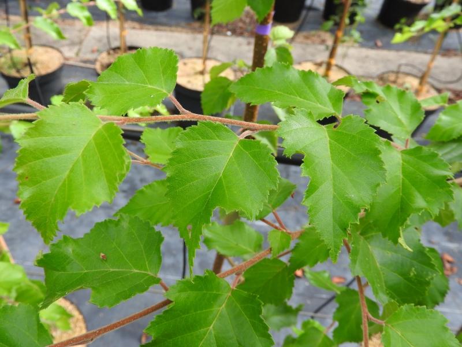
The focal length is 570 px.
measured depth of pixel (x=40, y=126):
0.29 m.
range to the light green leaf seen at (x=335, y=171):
0.29 m.
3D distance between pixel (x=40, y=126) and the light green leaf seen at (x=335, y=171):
0.15 m.
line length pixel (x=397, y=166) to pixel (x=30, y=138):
0.20 m.
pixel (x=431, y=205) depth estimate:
0.31 m.
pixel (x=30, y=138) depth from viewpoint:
0.29 m.
